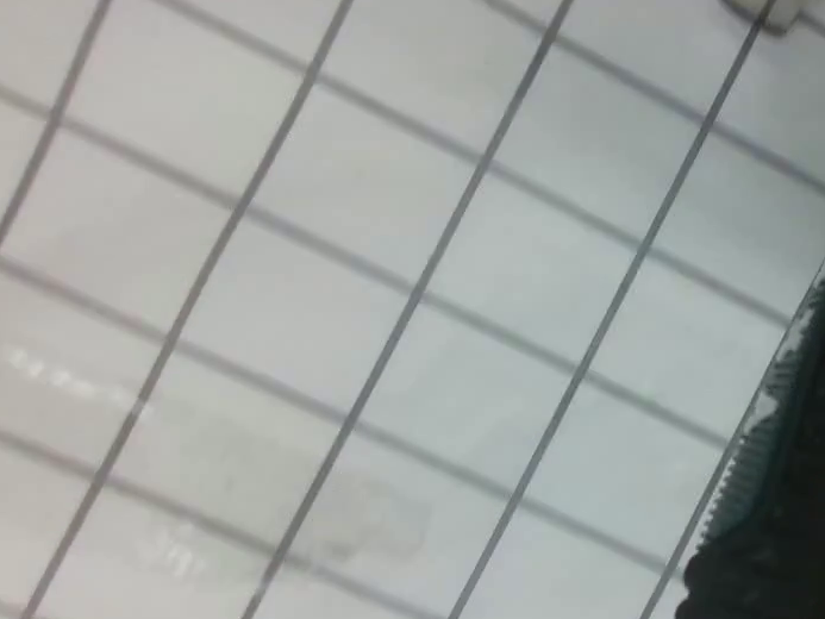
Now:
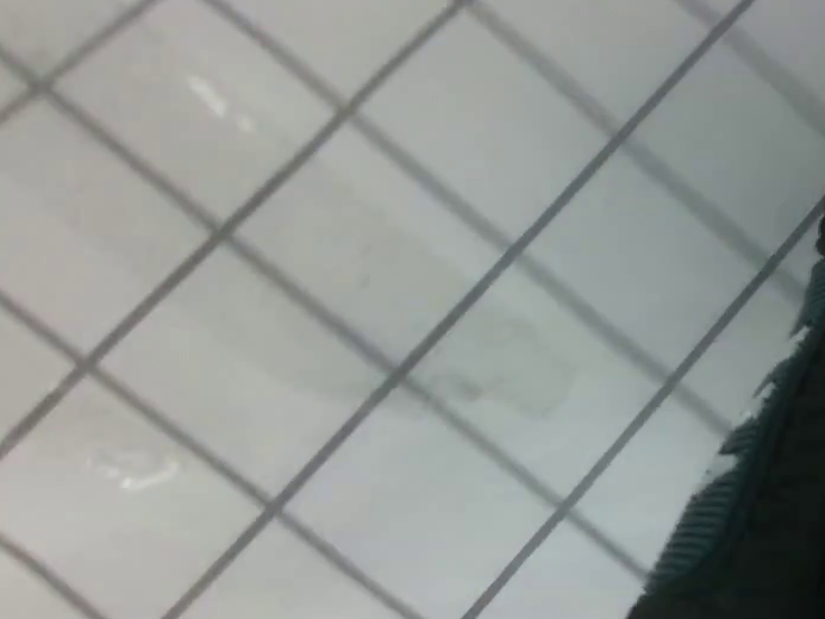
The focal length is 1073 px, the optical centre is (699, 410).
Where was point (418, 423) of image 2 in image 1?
[306, 589]
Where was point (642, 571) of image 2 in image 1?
out of view
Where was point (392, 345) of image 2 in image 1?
[268, 531]
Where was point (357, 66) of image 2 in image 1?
[168, 301]
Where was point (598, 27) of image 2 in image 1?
[370, 200]
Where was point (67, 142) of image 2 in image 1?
out of view
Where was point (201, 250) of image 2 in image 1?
[88, 497]
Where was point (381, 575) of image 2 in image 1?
out of view
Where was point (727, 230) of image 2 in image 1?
[533, 349]
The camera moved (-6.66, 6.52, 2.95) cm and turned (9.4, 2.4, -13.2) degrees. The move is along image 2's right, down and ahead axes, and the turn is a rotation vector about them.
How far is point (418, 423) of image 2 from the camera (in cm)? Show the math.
In image 1: (306, 589)
Lens distortion: small
Without the rotation = (306, 589) rotated by (-9.4, -2.4, 13.2) degrees = (186, 673)
Disparity in y = 673 - 423 = 250 px
Pixels from centre = 673 - 410 = 263 px
Depth = (focal length * move down - pixels from centre * move ahead) / disparity = (1073 * 6.52 - 263 * 2.95) / 250 = (6995.96 - 775.85) / 250 = 6220.11 / 250 = 24.9 cm
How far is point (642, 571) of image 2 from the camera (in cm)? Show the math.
In image 1: out of view, so can't triangulate
Estimated depth: about 25.6 cm
